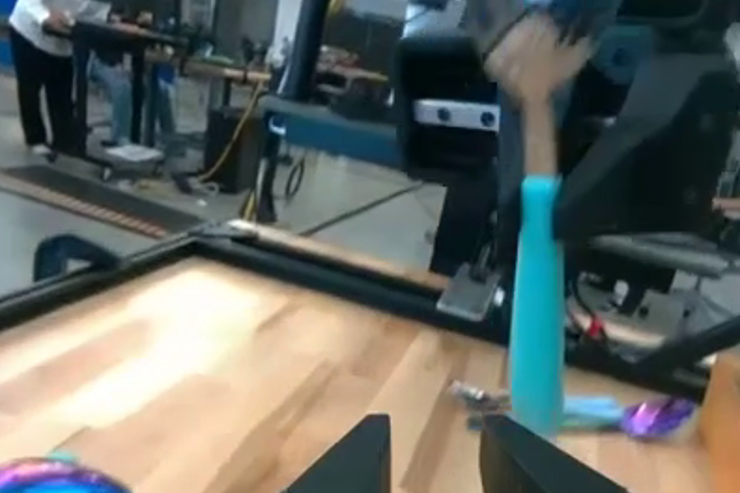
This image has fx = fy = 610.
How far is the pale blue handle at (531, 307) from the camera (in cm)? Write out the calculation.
True size ≈ 1.4 cm
Edge pixels: (512, 307), (563, 307)
Size in the image = 563 - 512 = 51 px
Depth = focal length × true size / size in the image = 610 × 1.4 / 51 = 16.7 cm
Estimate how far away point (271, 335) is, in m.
0.534
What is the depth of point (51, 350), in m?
0.436
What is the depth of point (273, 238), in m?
0.745
